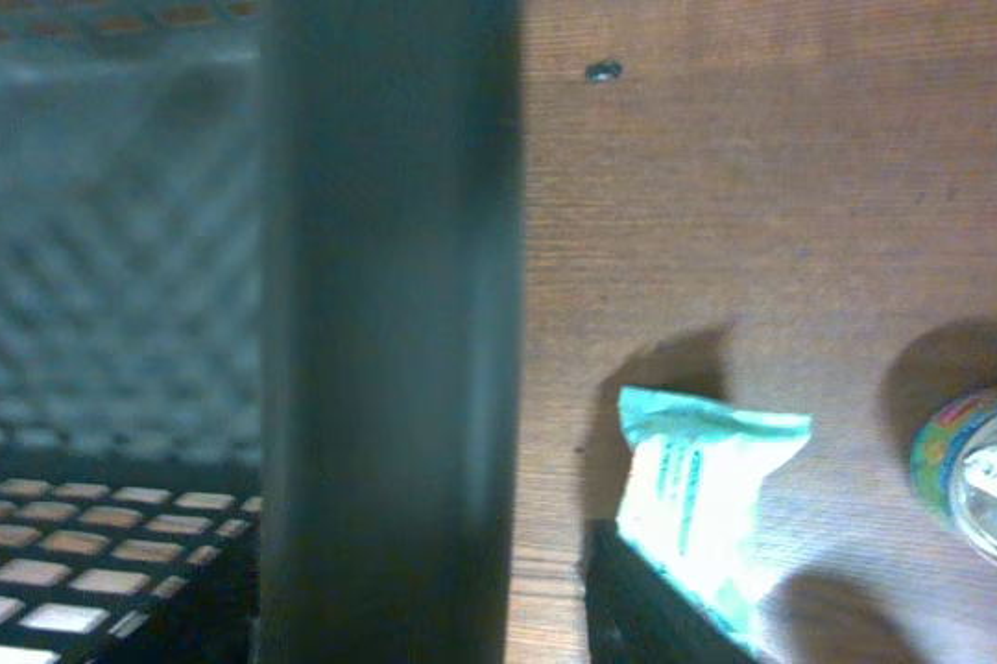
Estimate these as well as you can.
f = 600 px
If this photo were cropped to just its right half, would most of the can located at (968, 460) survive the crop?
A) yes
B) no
A)
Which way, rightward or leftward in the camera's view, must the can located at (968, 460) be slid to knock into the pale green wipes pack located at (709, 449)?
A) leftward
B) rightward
A)
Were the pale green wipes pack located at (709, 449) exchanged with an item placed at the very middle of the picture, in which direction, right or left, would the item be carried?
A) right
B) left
A)
